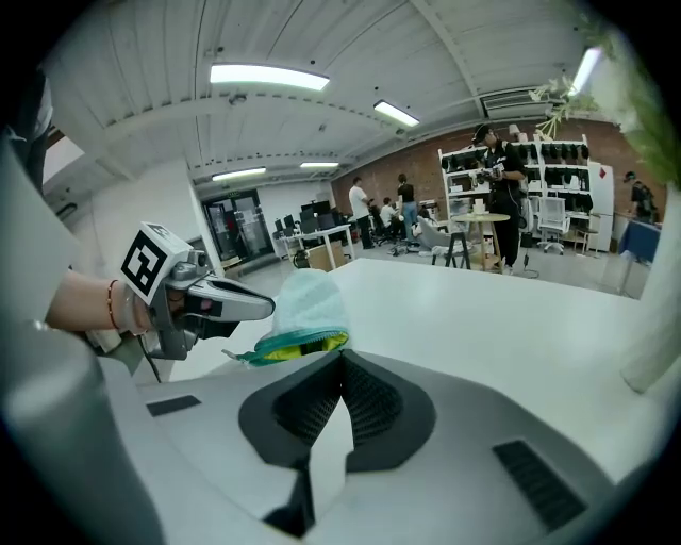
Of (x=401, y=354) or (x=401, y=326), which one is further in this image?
(x=401, y=326)

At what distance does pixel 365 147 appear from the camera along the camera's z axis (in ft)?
13.154

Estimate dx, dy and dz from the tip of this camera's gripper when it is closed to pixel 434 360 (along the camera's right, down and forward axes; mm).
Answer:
(110, 45, 46)

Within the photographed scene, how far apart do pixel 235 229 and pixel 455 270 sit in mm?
5852

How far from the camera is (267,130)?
2.232 metres

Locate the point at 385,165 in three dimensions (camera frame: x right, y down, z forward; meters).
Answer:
(1.304, -3.180, 4.200)

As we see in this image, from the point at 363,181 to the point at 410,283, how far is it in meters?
5.610

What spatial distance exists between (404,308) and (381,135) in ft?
15.644

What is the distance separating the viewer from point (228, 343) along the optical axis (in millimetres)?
257

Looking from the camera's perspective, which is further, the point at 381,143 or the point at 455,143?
the point at 381,143

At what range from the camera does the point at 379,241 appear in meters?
4.177

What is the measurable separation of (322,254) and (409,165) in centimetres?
345.8

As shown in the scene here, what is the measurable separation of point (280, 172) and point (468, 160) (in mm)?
4783

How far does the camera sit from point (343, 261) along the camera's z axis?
302.9 centimetres

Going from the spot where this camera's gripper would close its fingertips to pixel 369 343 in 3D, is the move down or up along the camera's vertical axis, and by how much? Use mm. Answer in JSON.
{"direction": "down", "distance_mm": 43}

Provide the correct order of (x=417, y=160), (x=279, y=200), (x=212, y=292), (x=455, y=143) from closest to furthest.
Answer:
(x=212, y=292), (x=455, y=143), (x=417, y=160), (x=279, y=200)

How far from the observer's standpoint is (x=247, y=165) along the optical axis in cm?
307.8

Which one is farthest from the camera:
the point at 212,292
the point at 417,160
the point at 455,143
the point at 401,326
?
the point at 417,160

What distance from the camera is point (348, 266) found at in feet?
1.774

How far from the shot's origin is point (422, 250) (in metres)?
2.666

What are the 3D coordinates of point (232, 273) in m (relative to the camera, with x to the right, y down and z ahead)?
(-2.561, 0.015, 3.360)

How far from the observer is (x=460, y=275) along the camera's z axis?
1.005ft

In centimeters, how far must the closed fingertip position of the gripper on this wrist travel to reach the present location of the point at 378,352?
10.6

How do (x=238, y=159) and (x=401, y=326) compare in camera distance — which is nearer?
(x=401, y=326)

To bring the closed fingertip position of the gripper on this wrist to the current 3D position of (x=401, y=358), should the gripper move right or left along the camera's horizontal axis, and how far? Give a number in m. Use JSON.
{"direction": "right", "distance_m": 0.077}

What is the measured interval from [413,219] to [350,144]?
2.756 m

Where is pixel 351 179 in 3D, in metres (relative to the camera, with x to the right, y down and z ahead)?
(0.351, -3.334, 5.305)
